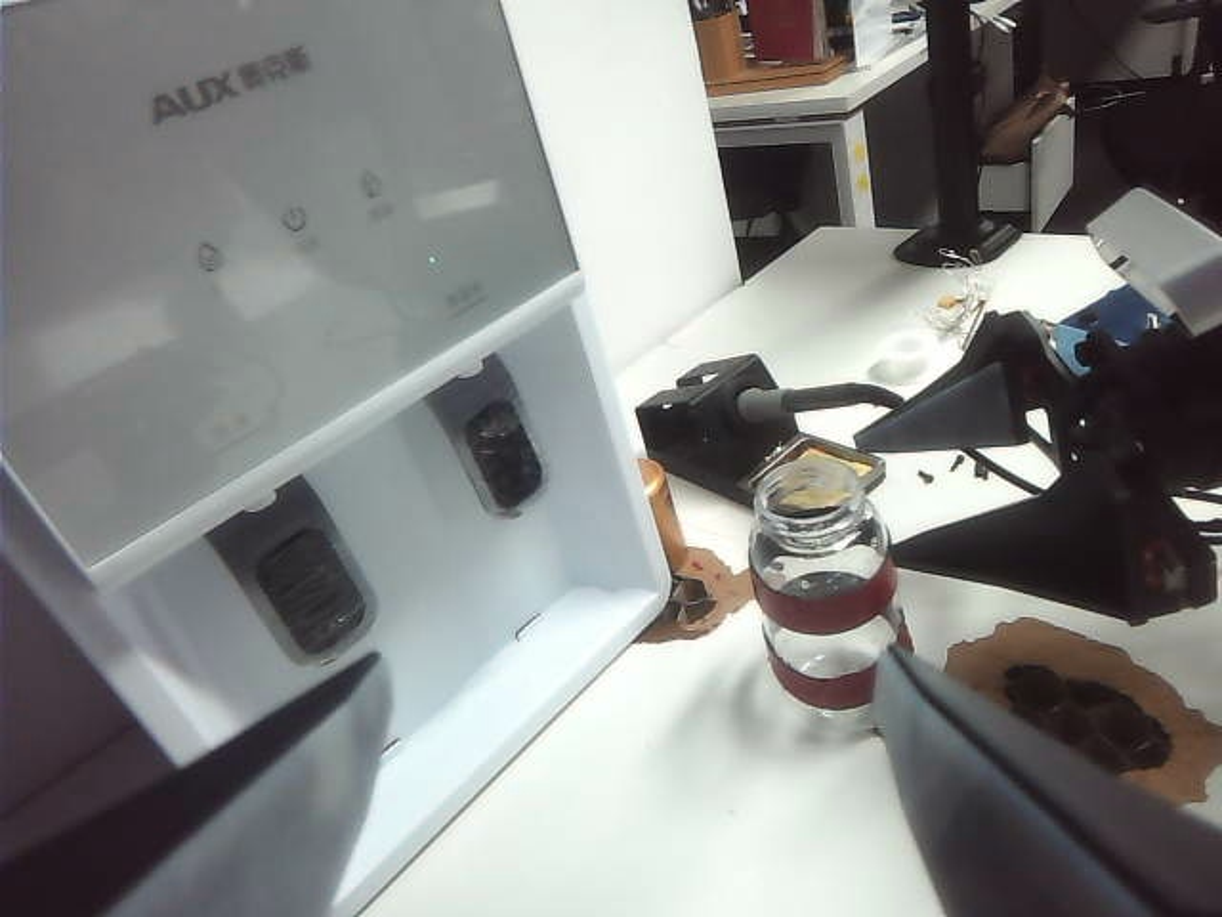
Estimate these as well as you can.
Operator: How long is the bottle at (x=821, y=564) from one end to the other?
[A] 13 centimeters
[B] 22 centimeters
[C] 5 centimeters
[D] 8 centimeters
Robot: [A]
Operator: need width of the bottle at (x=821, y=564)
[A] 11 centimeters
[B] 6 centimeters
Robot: [B]
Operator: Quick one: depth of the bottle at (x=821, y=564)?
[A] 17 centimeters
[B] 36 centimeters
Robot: [B]
